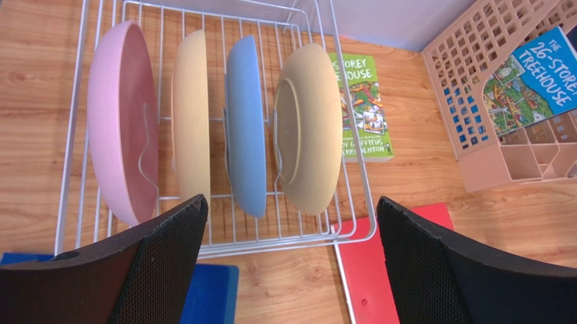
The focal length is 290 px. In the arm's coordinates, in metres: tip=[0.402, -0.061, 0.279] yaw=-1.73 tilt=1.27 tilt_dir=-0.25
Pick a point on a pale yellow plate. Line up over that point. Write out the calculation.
Pale yellow plate: at (307, 100)
Where the gripper would land: (230, 250)
Gap right in the image ≈ 0.034 m
Gap up in the image ≈ 0.112 m
Image right, in the arm's axes = (cos(yaw), sin(yaw)) = (cos(-1.73), sin(-1.73)) = (-0.159, -0.987)
Image up, in the arm's axes = (-sin(yaw), cos(yaw)) = (0.987, -0.159)
Move = gap right × image right + gap up × image up = 0.034 × (-0.159, -0.987) + 0.112 × (0.987, -0.159) = (0.105, -0.051) m
Goal = tip + move = (0.402, -0.061) + (0.105, -0.051) = (0.507, -0.112) m
Distance to move = √(0.105² + (-0.051)²) = 0.117 m
Already lined up (within 0.02 m)? 0.117 ≥ 0.02, so no
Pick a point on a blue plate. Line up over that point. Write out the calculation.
Blue plate: at (243, 114)
Where the gripper would land: (230, 250)
Gap right in the image ≈ -0.018 m (as if seen from straight overhead; perspective puts the point's pixel right of the landing spot)
Gap up in the image ≈ 0.096 m
Image right, in the arm's axes = (cos(yaw), sin(yaw)) = (cos(-1.73), sin(-1.73)) = (-0.159, -0.987)
Image up, in the arm's axes = (-sin(yaw), cos(yaw)) = (0.987, -0.159)
Move = gap right × image right + gap up × image up = -0.018 × (-0.159, -0.987) + 0.096 × (0.987, -0.159) = (0.098, 0.003) m
Goal = tip + move = (0.402, -0.061) + (0.098, 0.003) = (0.500, -0.058) m
Distance to move = √(0.098² + 0.003²) = 0.098 m
Already lined up (within 0.02 m)? 0.098 ≥ 0.02, so no
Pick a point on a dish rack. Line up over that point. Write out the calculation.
Dish rack: at (239, 234)
Where the gripper would land: (230, 250)
Gap right in the image ≈ 0.011 m
Gap up in the image ≈ 0.021 m
Image right, in the arm's axes = (cos(yaw), sin(yaw)) = (cos(-1.73), sin(-1.73)) = (-0.159, -0.987)
Image up, in the arm's axes = (-sin(yaw), cos(yaw)) = (0.987, -0.159)
Move = gap right × image right + gap up × image up = 0.011 × (-0.159, -0.987) + 0.021 × (0.987, -0.159) = (0.019, -0.014) m
Goal = tip + move = (0.402, -0.061) + (0.019, -0.014) = (0.421, -0.075) m
Distance to move = √(0.019² + (-0.014)²) = 0.024 m
Already lined up (within 0.02 m)? 0.024 ≥ 0.02, so no
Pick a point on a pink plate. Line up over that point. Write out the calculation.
Pink plate: at (121, 100)
Where the gripper would land: (230, 250)
Gap right in the image ≈ -0.111 m
Gap up in the image ≈ 0.086 m
Image right, in the arm's axes = (cos(yaw), sin(yaw)) = (cos(-1.73), sin(-1.73)) = (-0.159, -0.987)
Image up, in the arm's axes = (-sin(yaw), cos(yaw)) = (0.987, -0.159)
Move = gap right × image right + gap up × image up = -0.111 × (-0.159, -0.987) + 0.086 × (0.987, -0.159) = (0.103, 0.096) m
Goal = tip + move = (0.402, -0.061) + (0.103, 0.096) = (0.505, 0.035) m
Distance to move = √(0.103² + 0.096²) = 0.141 m
Already lined up (within 0.02 m)? 0.141 ≥ 0.02, so no
